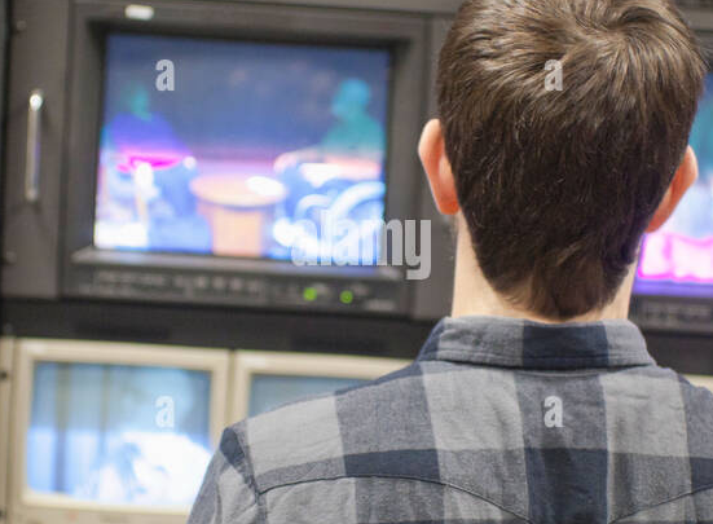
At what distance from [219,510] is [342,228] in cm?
115

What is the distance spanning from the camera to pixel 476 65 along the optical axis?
82 cm

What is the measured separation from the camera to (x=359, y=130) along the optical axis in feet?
6.32

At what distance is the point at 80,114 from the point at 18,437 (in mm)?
471

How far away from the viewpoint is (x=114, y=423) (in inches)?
76.6

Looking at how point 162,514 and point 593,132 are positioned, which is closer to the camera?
point 593,132

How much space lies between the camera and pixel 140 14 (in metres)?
1.85

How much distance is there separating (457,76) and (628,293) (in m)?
0.18

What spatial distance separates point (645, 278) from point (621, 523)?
1.20 metres

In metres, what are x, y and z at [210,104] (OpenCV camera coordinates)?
(-0.21, -0.23, 1.92)

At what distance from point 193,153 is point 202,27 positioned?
0.18 meters

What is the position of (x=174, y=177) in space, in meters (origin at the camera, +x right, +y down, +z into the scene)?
(-0.26, -0.12, 1.93)

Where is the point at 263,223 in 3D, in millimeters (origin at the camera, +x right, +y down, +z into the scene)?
(-134, -56, 1932)

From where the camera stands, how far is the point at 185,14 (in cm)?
186

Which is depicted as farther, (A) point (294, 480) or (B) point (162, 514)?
(B) point (162, 514)

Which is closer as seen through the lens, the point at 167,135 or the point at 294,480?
the point at 294,480

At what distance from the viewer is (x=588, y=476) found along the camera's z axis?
780 millimetres

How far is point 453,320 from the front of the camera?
2.73 feet

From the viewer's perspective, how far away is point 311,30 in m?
1.88

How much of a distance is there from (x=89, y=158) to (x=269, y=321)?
34 centimetres

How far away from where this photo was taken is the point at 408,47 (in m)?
1.89
